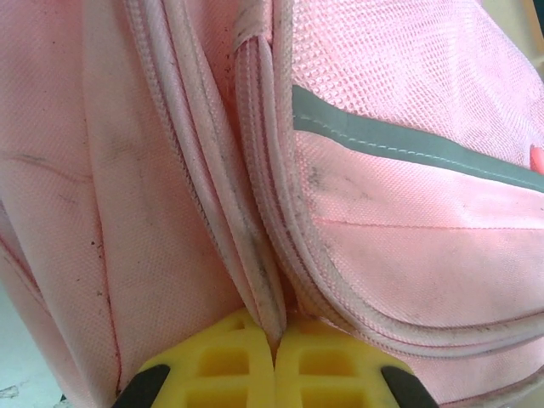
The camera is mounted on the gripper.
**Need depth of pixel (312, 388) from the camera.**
Roughly 5.8 centimetres.

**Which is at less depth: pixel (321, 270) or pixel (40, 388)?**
Pixel (321, 270).

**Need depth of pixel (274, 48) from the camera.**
Roughly 7.1 centimetres.

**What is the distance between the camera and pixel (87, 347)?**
Roughly 8.0 centimetres.

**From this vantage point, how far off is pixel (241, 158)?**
Roughly 7.5 centimetres.

